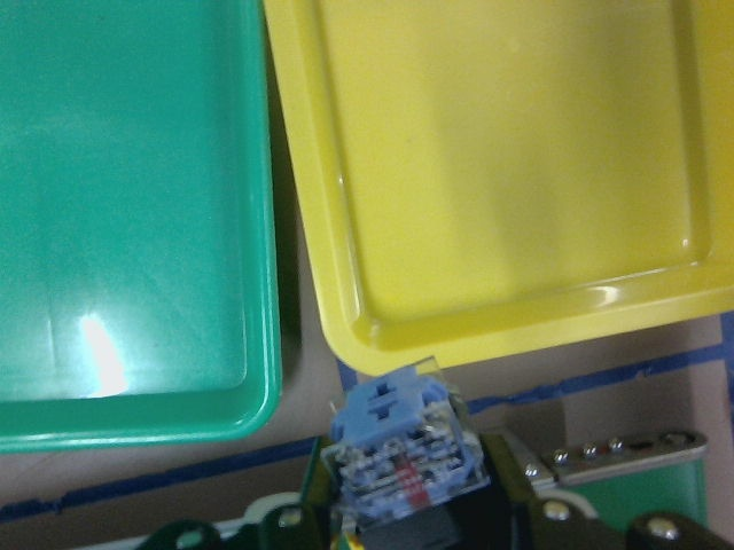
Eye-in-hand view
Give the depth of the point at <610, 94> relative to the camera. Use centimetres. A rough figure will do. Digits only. 30
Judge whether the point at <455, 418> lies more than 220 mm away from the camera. no
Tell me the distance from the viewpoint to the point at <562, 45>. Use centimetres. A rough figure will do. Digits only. 30
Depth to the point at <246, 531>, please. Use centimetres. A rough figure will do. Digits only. 11
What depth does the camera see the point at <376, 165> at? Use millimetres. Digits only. 299
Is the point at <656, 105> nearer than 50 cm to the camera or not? yes
